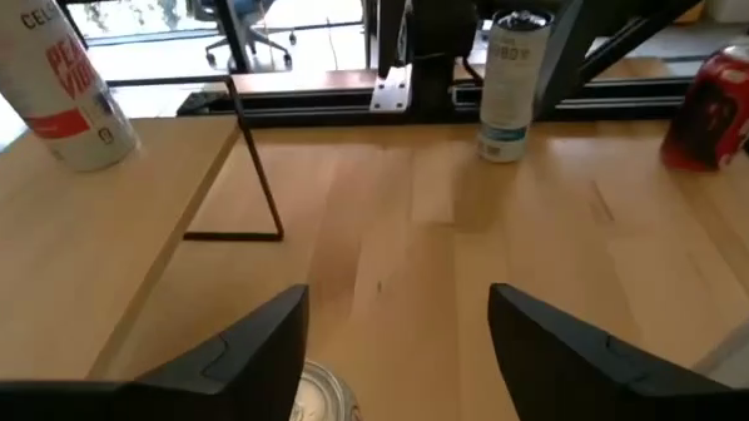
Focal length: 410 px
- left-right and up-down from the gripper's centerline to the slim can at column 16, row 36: left 20.4 cm / up 8.1 cm
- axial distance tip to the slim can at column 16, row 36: 15.4 cm
